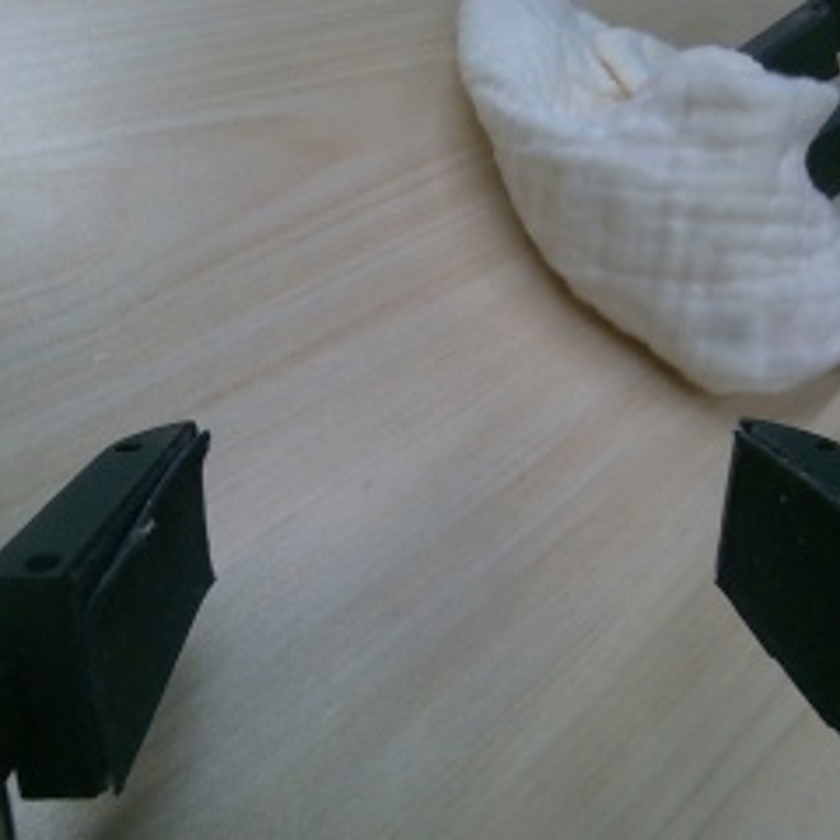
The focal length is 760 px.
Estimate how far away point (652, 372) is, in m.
0.181
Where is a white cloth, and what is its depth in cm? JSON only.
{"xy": [652, 134], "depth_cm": 17.9}
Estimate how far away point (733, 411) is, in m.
0.181
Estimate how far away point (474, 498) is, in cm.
14.8
